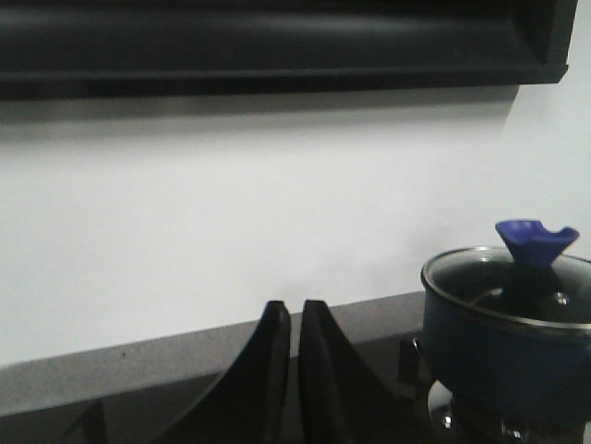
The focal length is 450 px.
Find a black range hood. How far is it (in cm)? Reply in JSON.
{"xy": [75, 48], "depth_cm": 41.9}
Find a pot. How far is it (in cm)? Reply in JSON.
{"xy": [505, 341], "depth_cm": 32.4}
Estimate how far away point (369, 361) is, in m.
0.52
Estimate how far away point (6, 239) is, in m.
0.49
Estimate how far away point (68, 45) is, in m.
0.42
